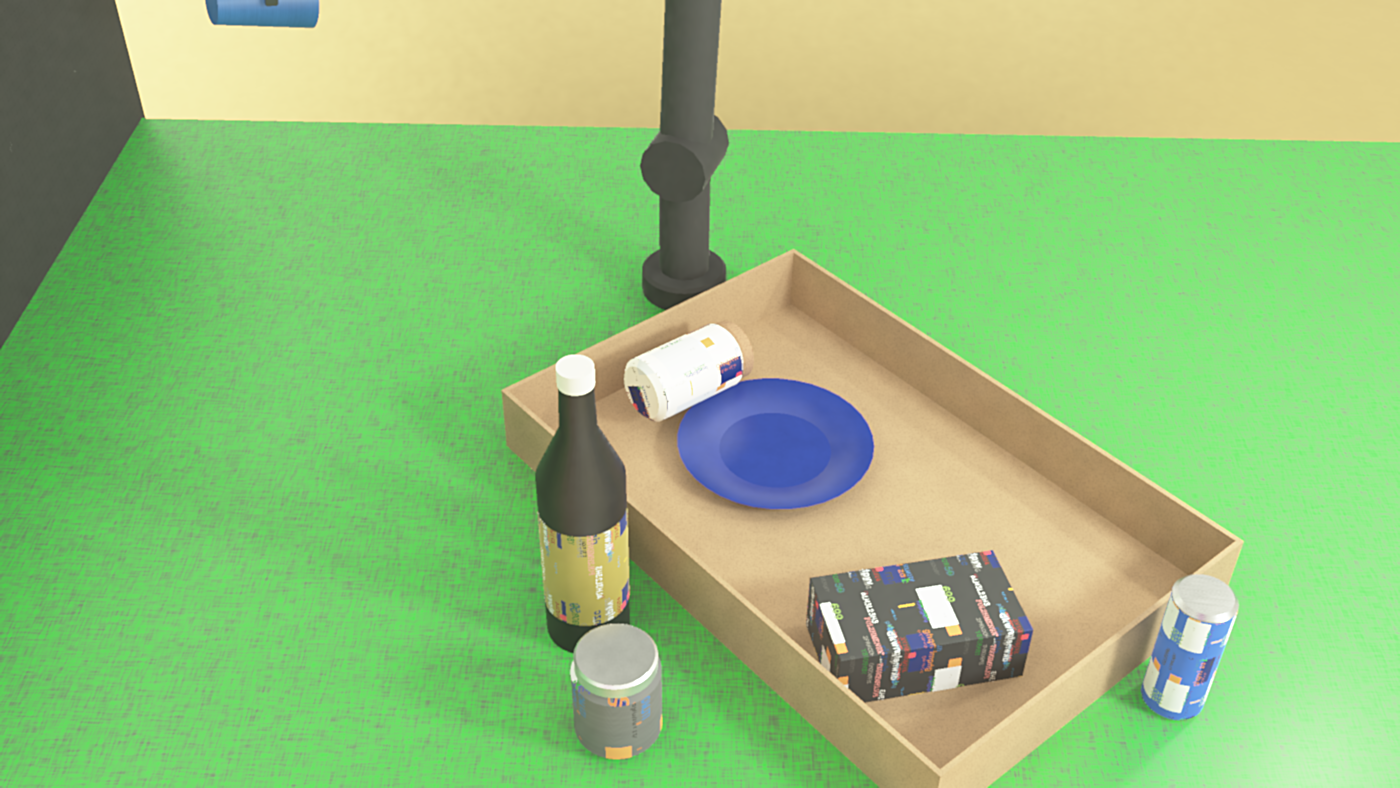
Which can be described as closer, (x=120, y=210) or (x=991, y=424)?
(x=991, y=424)

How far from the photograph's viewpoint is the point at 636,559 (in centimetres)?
140.9

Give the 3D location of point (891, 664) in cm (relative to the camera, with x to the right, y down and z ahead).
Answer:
(16.3, 23.0, 125.9)

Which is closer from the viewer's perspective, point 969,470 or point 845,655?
point 845,655

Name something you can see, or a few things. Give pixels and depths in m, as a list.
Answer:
- plate (776, 443): 1.538 m
- box (918, 626): 1.271 m

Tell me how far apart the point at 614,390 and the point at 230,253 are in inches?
21.42

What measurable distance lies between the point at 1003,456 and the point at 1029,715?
1.266 ft

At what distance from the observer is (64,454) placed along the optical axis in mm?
1522

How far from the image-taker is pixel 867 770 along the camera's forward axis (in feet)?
4.029

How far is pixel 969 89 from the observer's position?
3.825 meters

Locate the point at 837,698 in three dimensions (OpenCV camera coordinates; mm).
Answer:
(113, 250, 1218)

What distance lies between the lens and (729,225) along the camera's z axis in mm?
1863

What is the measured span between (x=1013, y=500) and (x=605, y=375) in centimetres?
44.4

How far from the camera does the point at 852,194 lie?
1923 mm

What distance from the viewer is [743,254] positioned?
5.954 feet

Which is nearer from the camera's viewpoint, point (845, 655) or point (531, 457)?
point (845, 655)

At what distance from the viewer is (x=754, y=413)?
1.574 meters

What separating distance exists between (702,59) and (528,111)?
2245 mm
